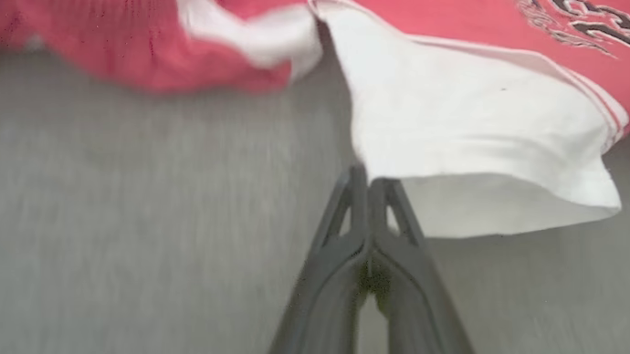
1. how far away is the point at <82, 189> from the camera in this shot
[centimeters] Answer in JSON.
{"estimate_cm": 16}
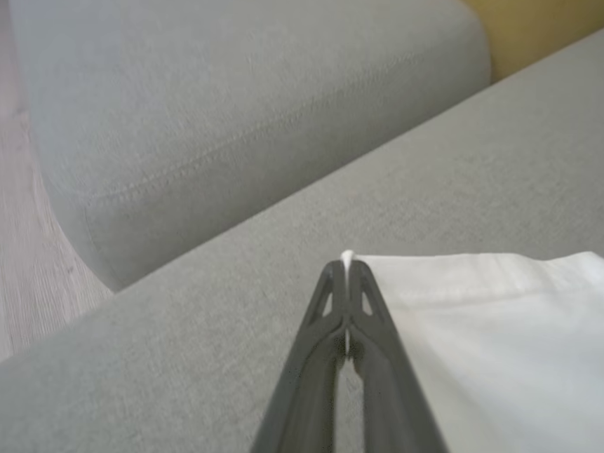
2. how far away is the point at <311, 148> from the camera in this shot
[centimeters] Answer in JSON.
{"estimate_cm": 37}
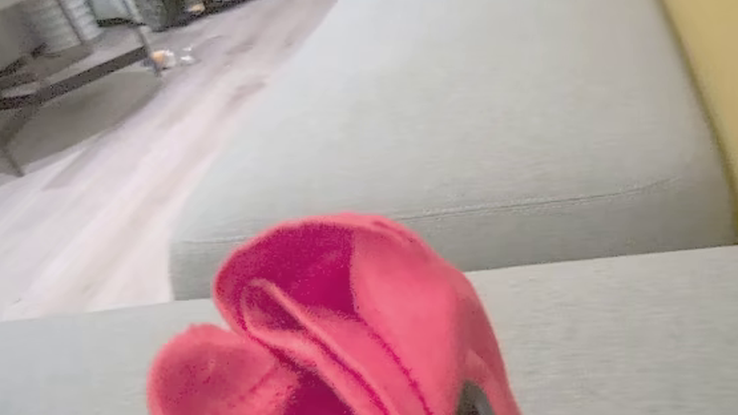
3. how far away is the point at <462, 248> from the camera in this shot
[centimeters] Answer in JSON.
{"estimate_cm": 59}
